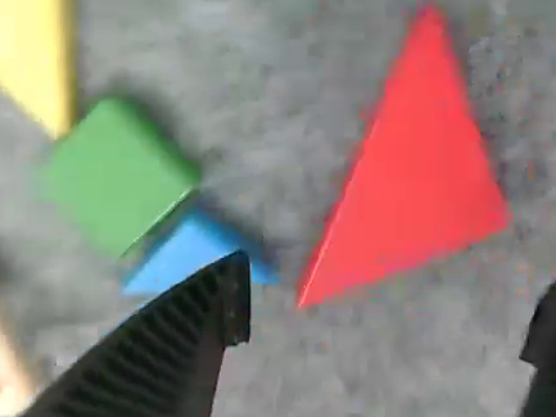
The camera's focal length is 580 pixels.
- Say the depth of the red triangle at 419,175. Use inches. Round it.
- 7 inches
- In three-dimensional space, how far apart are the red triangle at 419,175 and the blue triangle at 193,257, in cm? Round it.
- 7 centimeters
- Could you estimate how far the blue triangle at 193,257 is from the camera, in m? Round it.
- 0.18 meters
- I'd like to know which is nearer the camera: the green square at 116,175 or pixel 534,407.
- Pixel 534,407
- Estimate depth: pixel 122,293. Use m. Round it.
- 0.19 meters
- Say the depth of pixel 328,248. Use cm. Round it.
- 18 centimeters
